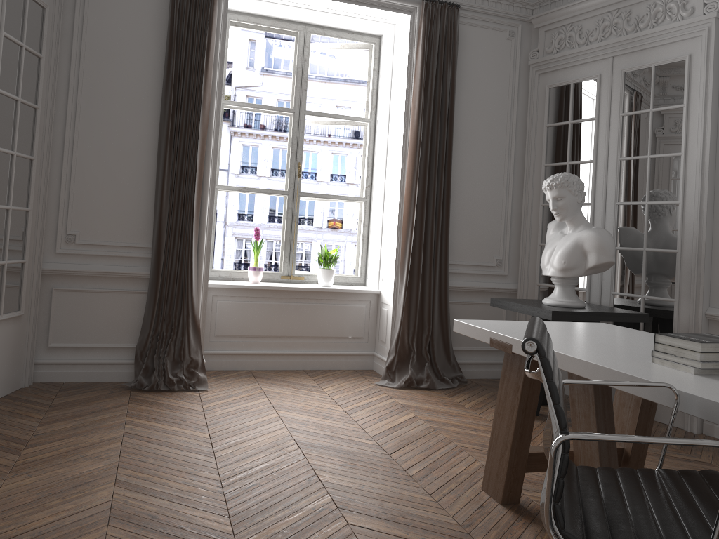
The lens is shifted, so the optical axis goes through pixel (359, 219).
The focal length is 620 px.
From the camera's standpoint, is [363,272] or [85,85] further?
[363,272]

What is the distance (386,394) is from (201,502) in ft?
7.07

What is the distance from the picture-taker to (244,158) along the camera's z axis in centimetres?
824

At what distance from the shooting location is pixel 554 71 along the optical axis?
5.20 metres

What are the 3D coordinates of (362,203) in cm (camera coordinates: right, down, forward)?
(3, -15, 586)

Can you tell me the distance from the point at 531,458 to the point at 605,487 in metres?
1.22

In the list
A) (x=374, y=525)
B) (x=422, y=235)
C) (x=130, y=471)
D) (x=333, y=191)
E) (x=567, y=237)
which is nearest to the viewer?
(x=374, y=525)

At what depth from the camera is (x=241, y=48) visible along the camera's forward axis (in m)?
8.24

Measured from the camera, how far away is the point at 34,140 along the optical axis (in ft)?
13.2

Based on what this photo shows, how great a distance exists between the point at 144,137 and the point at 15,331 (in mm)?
1553

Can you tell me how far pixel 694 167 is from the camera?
4.16 metres

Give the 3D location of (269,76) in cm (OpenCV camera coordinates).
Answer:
(-122, -192, 836)

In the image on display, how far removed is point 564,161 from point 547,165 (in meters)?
0.17

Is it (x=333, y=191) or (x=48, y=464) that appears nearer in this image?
(x=48, y=464)

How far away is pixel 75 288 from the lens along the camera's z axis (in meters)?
4.34

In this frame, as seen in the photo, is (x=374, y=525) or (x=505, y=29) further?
(x=505, y=29)

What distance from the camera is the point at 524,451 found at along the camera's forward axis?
2.68 meters

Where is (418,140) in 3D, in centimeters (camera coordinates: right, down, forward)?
(47, -64, 502)

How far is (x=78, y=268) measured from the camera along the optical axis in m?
4.31

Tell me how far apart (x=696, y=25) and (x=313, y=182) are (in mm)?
5252

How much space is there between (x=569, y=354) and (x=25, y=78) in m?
3.55

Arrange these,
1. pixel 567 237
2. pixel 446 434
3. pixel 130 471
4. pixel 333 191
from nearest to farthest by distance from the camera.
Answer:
1. pixel 130 471
2. pixel 446 434
3. pixel 567 237
4. pixel 333 191

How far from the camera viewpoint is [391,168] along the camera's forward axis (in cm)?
532
